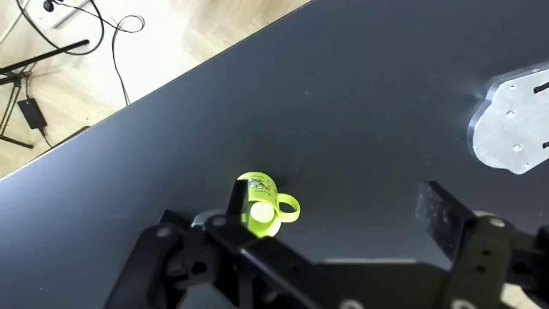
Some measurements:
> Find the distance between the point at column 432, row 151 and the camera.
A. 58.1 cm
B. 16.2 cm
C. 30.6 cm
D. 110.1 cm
A. 58.1 cm
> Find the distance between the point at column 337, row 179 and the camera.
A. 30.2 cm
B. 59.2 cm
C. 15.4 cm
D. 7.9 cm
B. 59.2 cm
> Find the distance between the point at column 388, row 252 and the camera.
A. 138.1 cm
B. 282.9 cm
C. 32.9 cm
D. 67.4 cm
D. 67.4 cm
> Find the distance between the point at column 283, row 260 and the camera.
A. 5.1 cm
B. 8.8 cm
B. 8.8 cm
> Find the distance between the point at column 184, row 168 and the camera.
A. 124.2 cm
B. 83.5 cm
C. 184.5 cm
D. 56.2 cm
D. 56.2 cm
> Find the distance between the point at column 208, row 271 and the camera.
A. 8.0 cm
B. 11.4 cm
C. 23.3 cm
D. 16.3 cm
B. 11.4 cm
